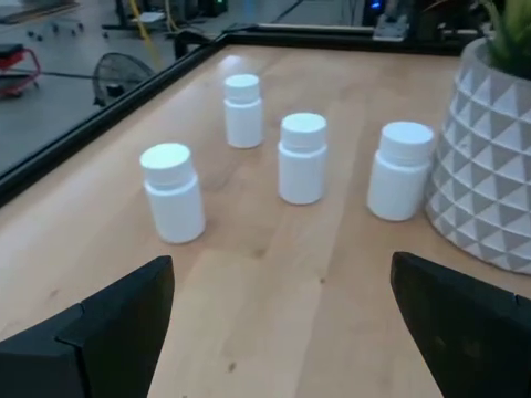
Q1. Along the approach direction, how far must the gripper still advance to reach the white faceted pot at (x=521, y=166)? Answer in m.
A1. Around 0.104 m.

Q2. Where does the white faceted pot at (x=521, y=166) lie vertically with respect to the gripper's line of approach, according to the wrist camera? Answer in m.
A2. Up 0.005 m.

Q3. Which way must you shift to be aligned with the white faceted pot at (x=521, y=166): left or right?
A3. Right.

